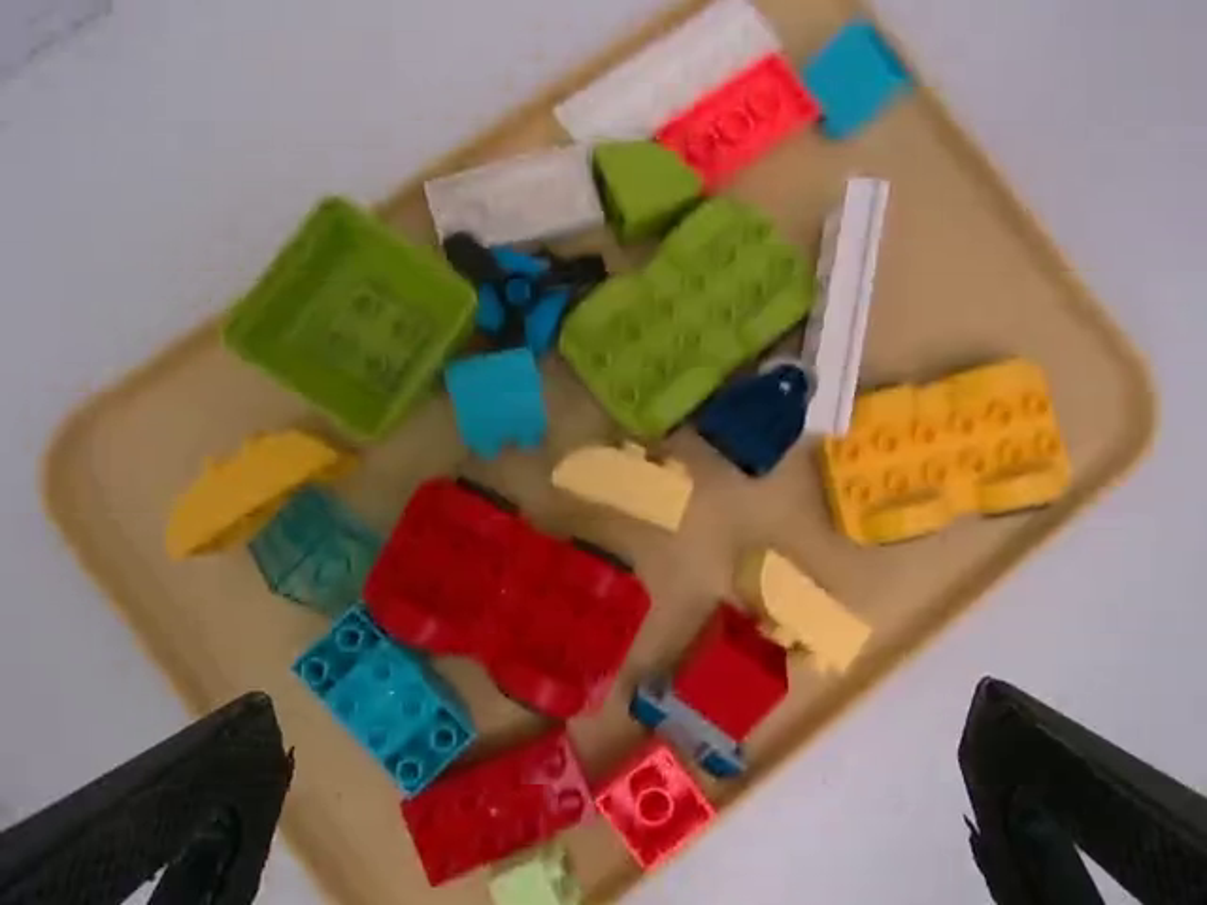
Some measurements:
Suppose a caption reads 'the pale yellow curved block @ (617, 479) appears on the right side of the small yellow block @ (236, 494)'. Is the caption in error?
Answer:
no
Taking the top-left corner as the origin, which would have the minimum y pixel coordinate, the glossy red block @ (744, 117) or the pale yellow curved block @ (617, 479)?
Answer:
the glossy red block
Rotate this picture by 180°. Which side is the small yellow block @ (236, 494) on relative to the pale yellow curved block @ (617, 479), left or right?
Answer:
right
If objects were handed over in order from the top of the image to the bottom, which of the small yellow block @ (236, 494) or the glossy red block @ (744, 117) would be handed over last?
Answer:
the small yellow block
